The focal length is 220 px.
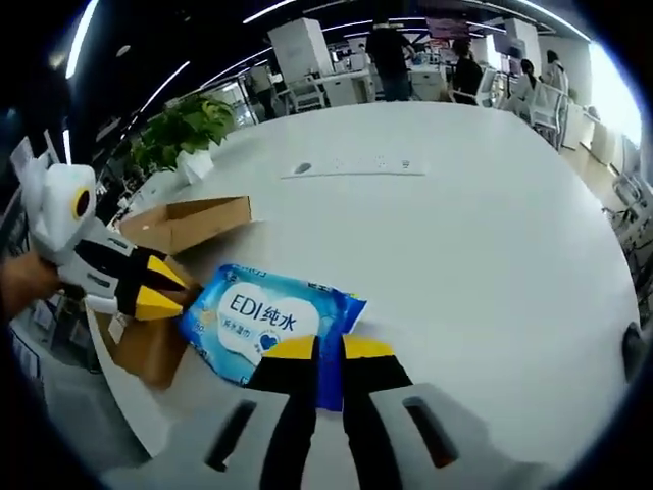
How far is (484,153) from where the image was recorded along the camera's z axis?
1.099 ft

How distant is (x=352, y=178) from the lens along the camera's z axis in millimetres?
368

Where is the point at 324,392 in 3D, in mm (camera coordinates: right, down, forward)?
(-2, 111, 130)

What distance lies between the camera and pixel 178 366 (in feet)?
0.626

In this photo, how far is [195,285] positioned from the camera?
231 mm

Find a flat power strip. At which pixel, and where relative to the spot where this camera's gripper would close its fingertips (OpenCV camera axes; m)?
[357,163], offset (0.048, -0.206, 0.270)

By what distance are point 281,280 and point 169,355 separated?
7.13 inches

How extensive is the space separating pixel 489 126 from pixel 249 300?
724mm

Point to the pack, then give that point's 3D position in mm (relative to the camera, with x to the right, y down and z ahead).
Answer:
(260, 322), at (-60, 73, 179)

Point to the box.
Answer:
[179, 219]

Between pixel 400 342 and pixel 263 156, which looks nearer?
pixel 400 342

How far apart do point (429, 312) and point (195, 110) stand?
0.754 m

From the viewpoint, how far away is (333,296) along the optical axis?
0.184m

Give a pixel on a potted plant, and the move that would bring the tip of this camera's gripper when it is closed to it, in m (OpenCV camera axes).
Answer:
(184, 128), offset (-0.442, -0.396, 0.348)

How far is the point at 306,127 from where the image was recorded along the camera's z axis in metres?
0.684

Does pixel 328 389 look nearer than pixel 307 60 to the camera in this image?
Yes

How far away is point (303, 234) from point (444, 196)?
0.214 m

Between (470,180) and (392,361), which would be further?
(470,180)

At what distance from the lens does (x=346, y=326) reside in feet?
0.518

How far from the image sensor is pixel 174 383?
0.174 meters

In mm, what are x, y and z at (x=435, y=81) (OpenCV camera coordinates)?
(1312, -1943, 1823)
